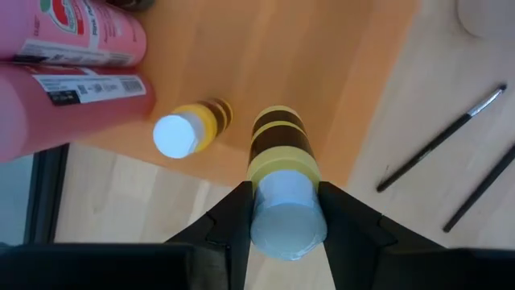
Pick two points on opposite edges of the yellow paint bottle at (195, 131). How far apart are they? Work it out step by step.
True span ≈ 3.2 cm
Opposite edges: (184, 105), (203, 149)
Span in the image = sqrt((203 - 184)^2 + (149 - 105)^2) = 48 px
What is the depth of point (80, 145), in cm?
27.3
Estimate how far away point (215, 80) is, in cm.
24.4
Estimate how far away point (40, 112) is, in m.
0.131
